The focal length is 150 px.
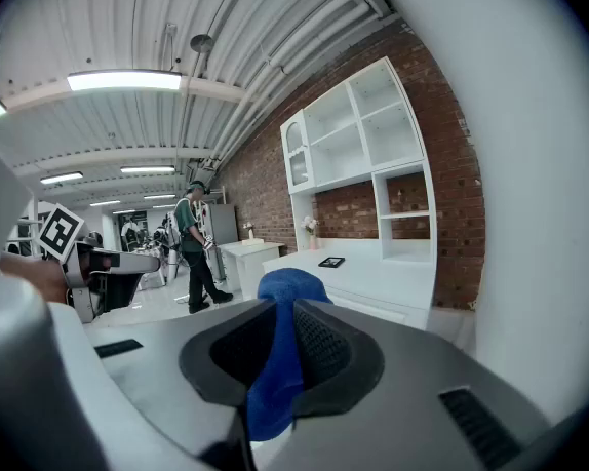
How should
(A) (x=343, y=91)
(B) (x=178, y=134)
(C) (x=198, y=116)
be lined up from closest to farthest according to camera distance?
1. (A) (x=343, y=91)
2. (C) (x=198, y=116)
3. (B) (x=178, y=134)

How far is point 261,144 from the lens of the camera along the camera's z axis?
2090 millimetres

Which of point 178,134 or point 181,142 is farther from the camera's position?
point 181,142

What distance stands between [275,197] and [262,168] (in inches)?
21.81

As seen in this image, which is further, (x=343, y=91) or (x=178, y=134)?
(x=178, y=134)

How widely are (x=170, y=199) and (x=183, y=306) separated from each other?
4.067 meters

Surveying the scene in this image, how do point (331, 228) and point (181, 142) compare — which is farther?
point (181, 142)

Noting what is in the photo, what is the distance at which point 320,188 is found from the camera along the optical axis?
3.841 feet

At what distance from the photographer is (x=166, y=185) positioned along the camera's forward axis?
398.8cm

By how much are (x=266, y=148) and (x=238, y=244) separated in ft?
4.895

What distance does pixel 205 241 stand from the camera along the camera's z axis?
173.8 cm

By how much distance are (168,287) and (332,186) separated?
3.471m

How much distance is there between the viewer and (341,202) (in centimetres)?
131.1

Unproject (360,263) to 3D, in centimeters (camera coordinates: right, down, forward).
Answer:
(38.5, 16.4, 87.8)

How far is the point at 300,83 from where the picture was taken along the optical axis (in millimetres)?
1315

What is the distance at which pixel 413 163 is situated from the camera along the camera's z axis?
2.026 ft

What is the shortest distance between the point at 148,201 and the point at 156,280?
117.52 inches

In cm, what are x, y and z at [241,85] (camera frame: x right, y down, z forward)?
(-69.5, -202.8, 152.2)

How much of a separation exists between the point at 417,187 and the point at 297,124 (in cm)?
101.0

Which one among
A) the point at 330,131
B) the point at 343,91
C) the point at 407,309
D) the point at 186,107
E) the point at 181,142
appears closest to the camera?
the point at 407,309

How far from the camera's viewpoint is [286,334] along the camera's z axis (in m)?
0.108

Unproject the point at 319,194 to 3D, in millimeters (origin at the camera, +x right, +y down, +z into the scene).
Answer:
(245, -395, 1472)

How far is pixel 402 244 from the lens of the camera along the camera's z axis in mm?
925
